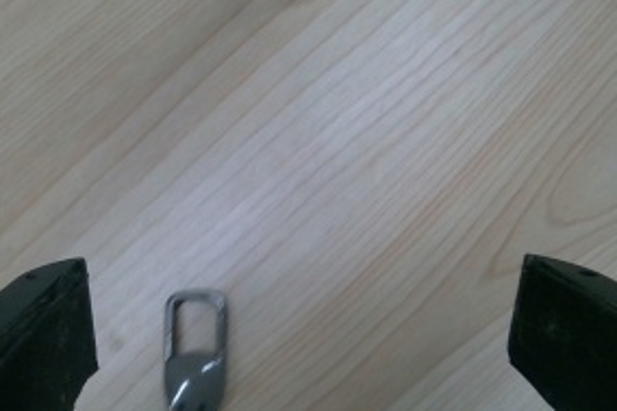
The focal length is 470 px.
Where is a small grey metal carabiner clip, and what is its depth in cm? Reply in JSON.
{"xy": [196, 370], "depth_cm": 16.3}
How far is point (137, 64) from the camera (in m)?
0.178
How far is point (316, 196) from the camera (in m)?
0.170
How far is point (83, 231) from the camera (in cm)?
17.4
